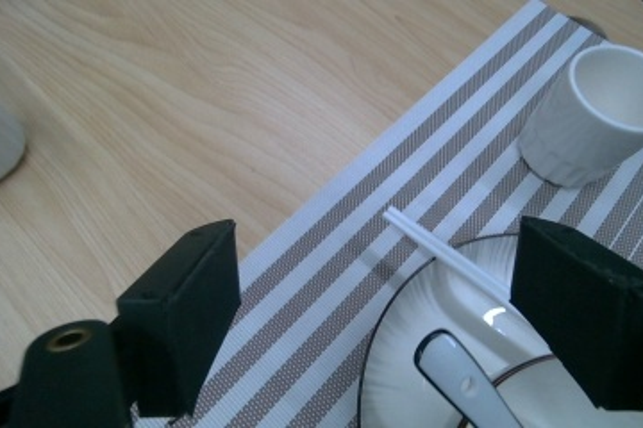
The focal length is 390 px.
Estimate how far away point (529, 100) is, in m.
0.29
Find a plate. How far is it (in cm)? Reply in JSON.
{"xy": [393, 355], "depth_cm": 20.3}
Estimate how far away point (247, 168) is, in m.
0.26
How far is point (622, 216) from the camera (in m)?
0.26
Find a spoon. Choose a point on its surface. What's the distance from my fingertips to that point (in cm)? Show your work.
Where the fingertips would meet: pixel (374, 243), depth ≈ 11.2 cm
Spoon: pixel (459, 377), depth ≈ 13.0 cm
Ahead = object depth - fingertip depth = 13.0 - 11.2 = 1.8 cm
Right of the fingertips ≈ 3.0 cm
Down from the fingertips ≈ 4.6 cm
Total distance = sqrt(ahead^2 + right^2 + down^2) = sqrt(1.8^2 + 3.0^2 + 4.6^2) = 5.8 cm
